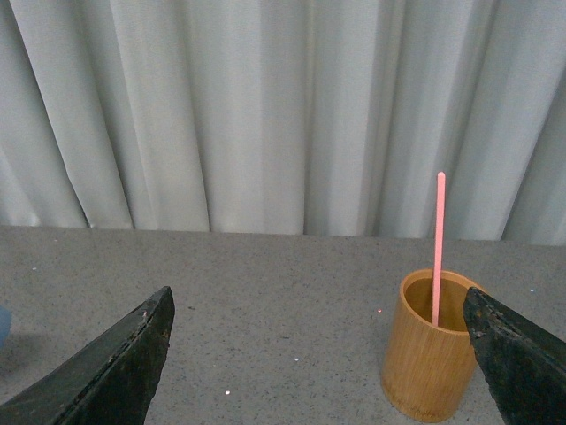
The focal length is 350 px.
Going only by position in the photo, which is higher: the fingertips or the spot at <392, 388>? the fingertips
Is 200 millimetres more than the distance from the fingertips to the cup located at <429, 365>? no
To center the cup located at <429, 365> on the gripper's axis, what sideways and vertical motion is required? right: 119 millimetres and down: 194 millimetres
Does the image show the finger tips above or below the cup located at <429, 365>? above
